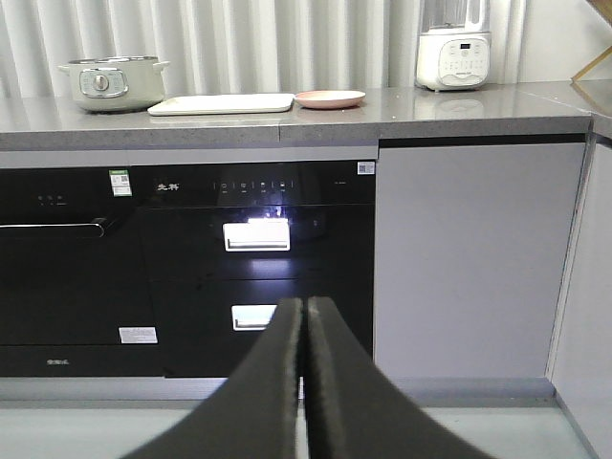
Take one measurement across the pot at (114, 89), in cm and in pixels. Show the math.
True size ≈ 13.4 cm
Opposite edges: (113, 57), (115, 110)
Size in pixels = √((115 - 113)² + (110 - 57)²) = 53 px
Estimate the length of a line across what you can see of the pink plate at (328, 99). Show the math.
True size ≈ 17.5 cm
Opposite edges: (295, 99), (361, 99)
Size in pixels = 361 - 295 = 66 px
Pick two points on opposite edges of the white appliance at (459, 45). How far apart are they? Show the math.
True size ≈ 20.5 cm
Opposite edges: (419, 45), (490, 45)
Size in pixels = 490 - 419 = 71 px
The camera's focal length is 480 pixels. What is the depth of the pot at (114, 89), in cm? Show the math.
Depth = focal length · true size / size in pixels = 480 · 13.4 / 53 = 121.4 cm
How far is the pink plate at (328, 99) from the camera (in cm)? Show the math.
Depth = focal length · true size / size in pixels = 480 · 17.5 / 66 = 127.3 cm
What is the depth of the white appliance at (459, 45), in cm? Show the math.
Depth = focal length · true size / size in pixels = 480 · 20.5 / 71 = 138.6 cm
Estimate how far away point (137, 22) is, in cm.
164.4
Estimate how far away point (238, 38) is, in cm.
161.5
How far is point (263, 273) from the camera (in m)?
1.222
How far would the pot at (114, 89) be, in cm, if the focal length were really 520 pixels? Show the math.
Depth = focal length · true size / size in pixels = 520 · 13.4 / 53 = 131.5 cm
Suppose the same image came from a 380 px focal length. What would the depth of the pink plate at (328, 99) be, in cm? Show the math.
Depth = focal length · true size / size in pixels = 380 · 17.5 / 66 = 100.8 cm
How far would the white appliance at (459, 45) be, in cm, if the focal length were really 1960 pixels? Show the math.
Depth = focal length · true size / size in pixels = 1960 · 20.5 / 71 = 565.9 cm
